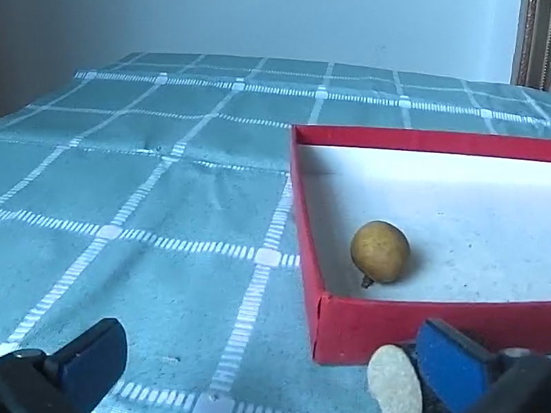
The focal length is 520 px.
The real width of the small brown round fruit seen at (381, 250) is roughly 2.7 cm.
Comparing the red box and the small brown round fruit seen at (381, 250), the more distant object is the red box.
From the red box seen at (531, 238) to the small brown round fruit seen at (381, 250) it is 11.7 cm.
